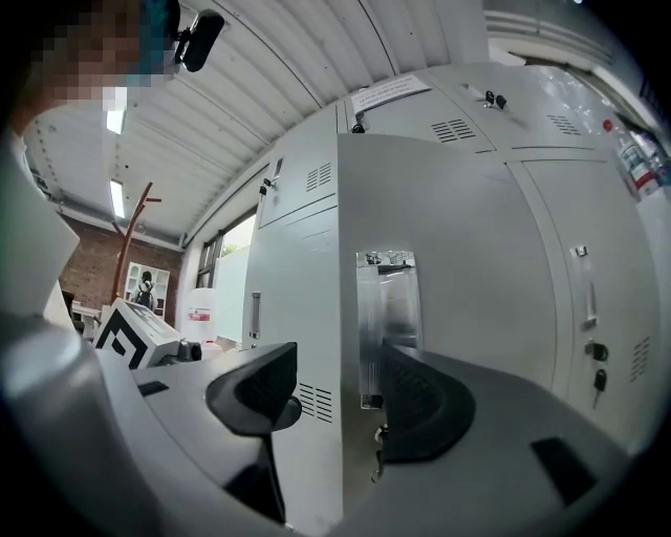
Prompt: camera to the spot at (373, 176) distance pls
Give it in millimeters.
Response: It's about 258 millimeters away.

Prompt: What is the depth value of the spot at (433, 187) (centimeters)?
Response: I'd estimate 20.0 centimeters.

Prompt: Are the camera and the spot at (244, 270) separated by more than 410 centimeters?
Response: no

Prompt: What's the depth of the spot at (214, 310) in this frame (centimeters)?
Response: Its depth is about 112.1 centimeters.

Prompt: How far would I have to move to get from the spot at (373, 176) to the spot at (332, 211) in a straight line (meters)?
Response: Somewhere around 0.098 meters.

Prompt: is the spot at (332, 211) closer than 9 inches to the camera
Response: no

